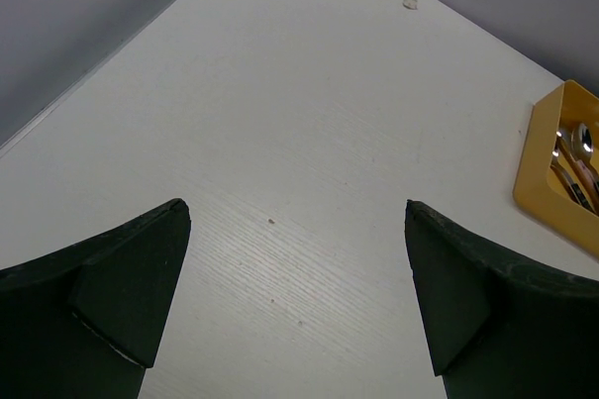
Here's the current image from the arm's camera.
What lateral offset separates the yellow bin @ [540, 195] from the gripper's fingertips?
29.4 centimetres to the right
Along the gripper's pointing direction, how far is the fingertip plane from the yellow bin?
Approx. 19.8 centimetres
